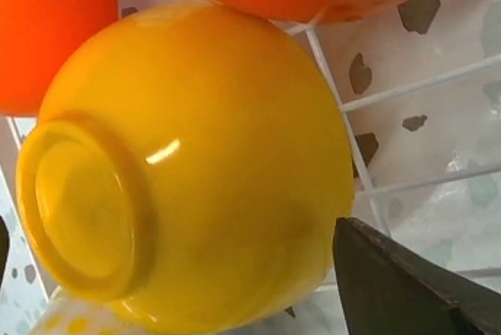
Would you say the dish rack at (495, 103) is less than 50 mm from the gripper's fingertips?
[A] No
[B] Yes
A
